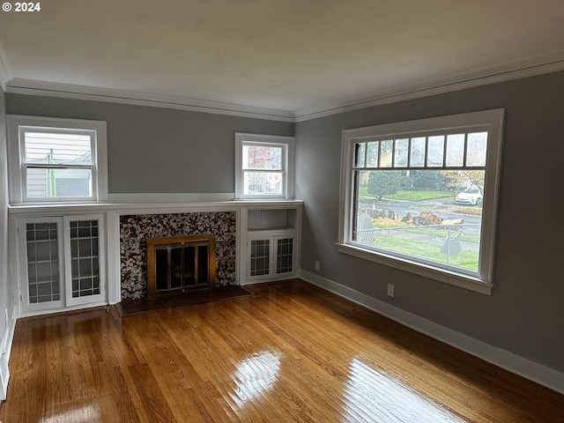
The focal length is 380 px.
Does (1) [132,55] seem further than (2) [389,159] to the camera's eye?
No

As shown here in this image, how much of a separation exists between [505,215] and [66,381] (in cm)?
361

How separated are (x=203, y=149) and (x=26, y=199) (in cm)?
204

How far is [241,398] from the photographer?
8.64 feet

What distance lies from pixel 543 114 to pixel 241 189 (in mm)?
3545

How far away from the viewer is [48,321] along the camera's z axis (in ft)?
12.9

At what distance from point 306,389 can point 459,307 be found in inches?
64.7

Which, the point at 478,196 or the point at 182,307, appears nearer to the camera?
the point at 478,196

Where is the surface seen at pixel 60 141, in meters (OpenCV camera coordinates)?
(-2.43, -0.77, 4.20)

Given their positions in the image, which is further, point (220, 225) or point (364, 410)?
point (220, 225)

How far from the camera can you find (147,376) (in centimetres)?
290

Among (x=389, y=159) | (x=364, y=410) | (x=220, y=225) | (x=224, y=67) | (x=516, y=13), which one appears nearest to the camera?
(x=516, y=13)

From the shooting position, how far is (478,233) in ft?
10.9

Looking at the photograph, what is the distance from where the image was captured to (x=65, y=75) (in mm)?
3617

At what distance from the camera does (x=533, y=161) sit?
9.52 ft

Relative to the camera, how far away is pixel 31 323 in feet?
12.6

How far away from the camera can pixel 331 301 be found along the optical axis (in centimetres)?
468

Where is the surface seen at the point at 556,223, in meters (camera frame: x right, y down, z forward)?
(2.00, 0.09, 2.79)

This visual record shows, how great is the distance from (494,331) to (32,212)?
447cm

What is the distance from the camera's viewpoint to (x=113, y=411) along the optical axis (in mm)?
2475

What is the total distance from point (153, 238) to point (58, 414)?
240 cm

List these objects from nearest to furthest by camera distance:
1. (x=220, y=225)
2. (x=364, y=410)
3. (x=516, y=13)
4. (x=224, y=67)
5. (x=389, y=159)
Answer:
1. (x=516, y=13)
2. (x=364, y=410)
3. (x=224, y=67)
4. (x=389, y=159)
5. (x=220, y=225)

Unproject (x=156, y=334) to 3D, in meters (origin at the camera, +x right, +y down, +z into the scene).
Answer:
(-1.20, 1.17, 3.65)
